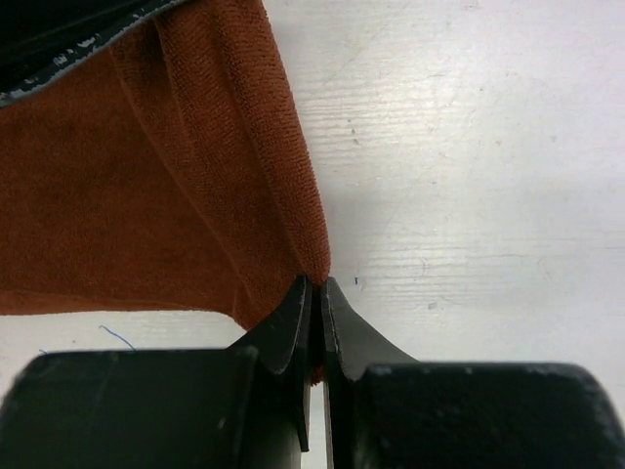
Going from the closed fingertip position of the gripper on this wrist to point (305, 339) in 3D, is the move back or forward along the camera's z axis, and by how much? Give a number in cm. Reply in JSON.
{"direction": "back", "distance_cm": 6.1}

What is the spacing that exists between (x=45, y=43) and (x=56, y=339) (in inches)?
7.14

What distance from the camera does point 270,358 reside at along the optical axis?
0.244 ft

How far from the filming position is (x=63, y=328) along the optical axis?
21.0 cm

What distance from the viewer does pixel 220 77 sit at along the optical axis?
14.3 cm

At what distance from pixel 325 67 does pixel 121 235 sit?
129 mm

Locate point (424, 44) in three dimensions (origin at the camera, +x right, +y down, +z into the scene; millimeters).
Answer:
(50, -95, 185)

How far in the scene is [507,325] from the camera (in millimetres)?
208

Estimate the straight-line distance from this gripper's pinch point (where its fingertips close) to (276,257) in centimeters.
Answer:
2.2

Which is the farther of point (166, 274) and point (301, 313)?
point (166, 274)

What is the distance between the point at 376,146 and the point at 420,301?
0.279 feet

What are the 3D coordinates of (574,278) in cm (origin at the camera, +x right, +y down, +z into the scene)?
(13.6, 2.0, 20.3)

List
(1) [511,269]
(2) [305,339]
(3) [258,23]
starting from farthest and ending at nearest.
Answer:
(1) [511,269], (3) [258,23], (2) [305,339]

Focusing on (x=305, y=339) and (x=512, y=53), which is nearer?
(x=305, y=339)

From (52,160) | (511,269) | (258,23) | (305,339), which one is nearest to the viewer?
(305,339)

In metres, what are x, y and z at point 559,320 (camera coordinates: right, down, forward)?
(0.130, 0.044, 0.207)

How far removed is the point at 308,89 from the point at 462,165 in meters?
0.09

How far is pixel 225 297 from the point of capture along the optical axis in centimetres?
18.5

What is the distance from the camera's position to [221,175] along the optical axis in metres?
0.16

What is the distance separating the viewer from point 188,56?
0.467 feet

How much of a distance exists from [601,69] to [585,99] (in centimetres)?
1.5

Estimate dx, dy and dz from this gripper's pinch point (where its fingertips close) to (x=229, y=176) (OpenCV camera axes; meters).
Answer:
(-0.035, -0.044, 0.006)

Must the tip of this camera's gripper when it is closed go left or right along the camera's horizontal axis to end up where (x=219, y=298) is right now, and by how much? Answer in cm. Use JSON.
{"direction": "left", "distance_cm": 4.7}

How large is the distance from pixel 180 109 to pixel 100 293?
10.3 cm

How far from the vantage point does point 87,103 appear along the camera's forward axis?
167 millimetres

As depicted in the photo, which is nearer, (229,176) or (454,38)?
(229,176)

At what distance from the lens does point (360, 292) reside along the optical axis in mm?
206
